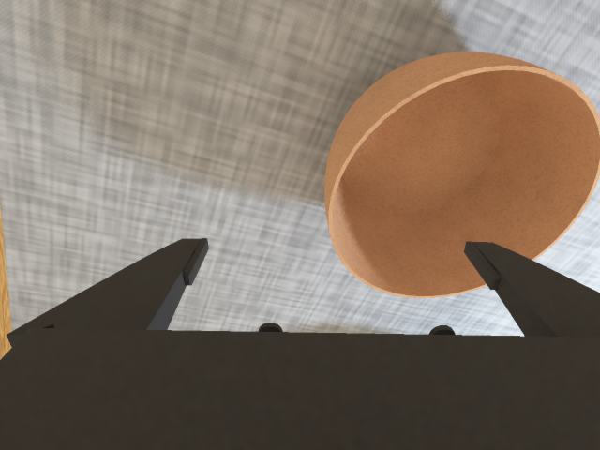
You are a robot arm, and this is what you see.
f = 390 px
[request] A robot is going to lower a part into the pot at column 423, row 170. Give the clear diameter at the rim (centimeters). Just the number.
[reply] 17.3
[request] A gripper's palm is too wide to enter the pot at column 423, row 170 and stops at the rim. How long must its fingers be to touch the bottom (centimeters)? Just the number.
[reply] 8.6
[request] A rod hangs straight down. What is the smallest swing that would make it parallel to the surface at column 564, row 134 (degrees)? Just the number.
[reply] 7
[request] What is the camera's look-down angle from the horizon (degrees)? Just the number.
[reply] 52
